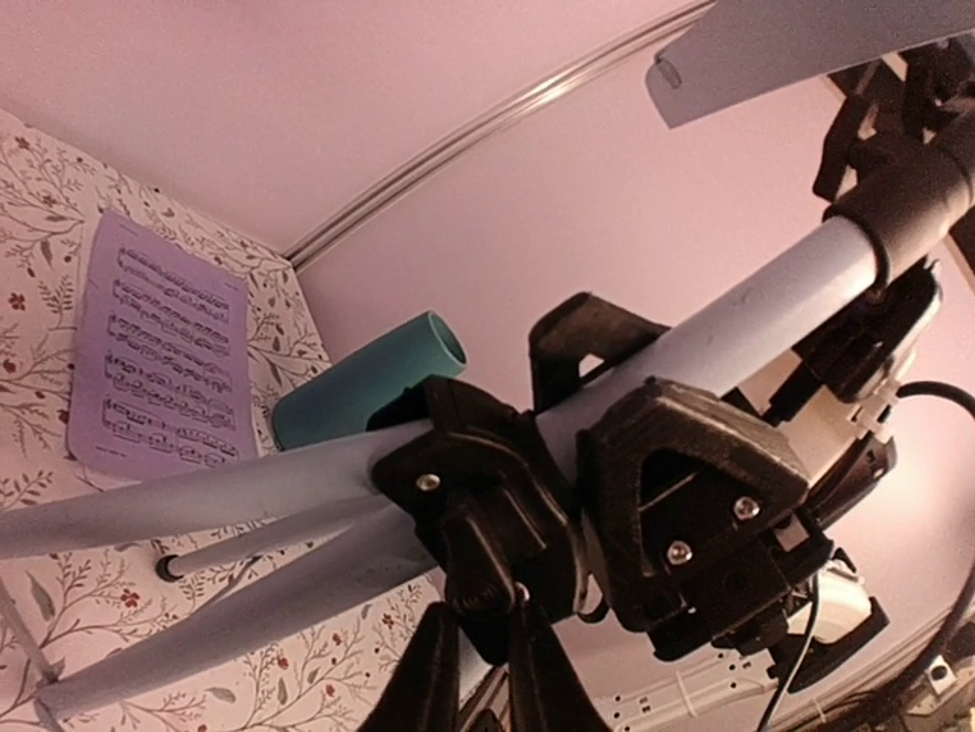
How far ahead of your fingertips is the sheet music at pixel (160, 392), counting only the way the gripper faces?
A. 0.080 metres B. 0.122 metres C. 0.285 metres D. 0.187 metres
C. 0.285 metres
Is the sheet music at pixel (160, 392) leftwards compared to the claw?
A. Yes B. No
A. Yes
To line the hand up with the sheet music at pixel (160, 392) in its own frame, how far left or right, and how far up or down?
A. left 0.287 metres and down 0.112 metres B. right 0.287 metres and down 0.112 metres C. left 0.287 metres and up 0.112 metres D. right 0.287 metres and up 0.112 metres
A. left 0.287 metres and down 0.112 metres
